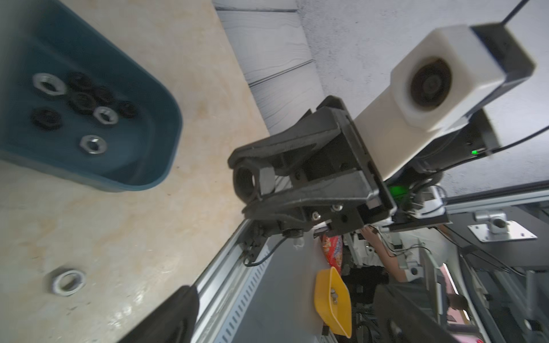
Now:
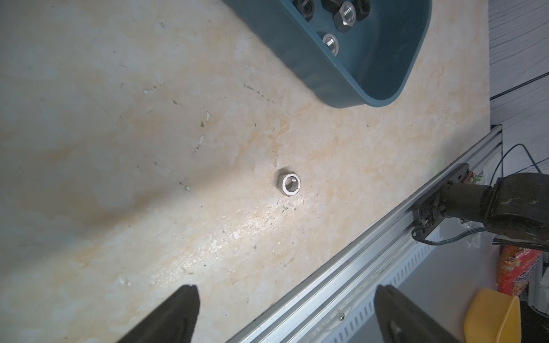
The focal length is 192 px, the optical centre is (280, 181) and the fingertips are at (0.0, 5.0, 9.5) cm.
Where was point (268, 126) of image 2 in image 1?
[19, 234]
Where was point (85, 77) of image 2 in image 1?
out of view
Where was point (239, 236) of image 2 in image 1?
out of view
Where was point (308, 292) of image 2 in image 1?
out of view
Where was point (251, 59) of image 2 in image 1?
out of view
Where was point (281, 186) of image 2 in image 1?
[54, 290]
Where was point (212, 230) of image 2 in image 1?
out of view
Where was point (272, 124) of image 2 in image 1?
[25, 230]
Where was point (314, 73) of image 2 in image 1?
[70, 174]
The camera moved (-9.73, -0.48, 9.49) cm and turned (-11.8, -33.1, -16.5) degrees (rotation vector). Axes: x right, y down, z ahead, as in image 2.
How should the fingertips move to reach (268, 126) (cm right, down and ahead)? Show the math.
In image 1: (19, 234)
Lens distortion: small
Without the rotation = (19, 234) rotated by (11.8, 33.1, 16.5) degrees = (209, 146)
Shift in x = 209 - 268 = -59 px
Pixels from centre = 209 - 280 = -71 px
Depth = (focal length * move right - pixels from centre * move ahead) / shift = (192 * (-9.73) - (-71) * 9.49) / (-59) = (-1868.16 - (-673.79)) / (-59) = -1194.37 / (-59) = 20.2 cm
Right of the camera ≈ -1.3 cm
Down from the camera ≈ -5.5 cm
From the fingertips = (right, down, depth) - fingertips = (-1.3, -5.5, 20.2) - (0.0, 5.0, 9.5) = (-1.3, -10.5, 10.7) cm
If I closed now, would that point be between the fingertips? no
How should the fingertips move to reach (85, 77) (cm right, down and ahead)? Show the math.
In image 1: out of view, so can't triangulate
Depth by eye ≈ 13.7 cm
Right of the camera ≈ -14.0 cm
Down from the camera ≈ -7.0 cm
From the fingertips = (right, down, depth) - fingertips = (-14.0, -7.0, 13.7) - (0.0, 5.0, 9.5) = (-14.0, -12.0, 4.2) cm
If I closed now, would that point be between the fingertips? no
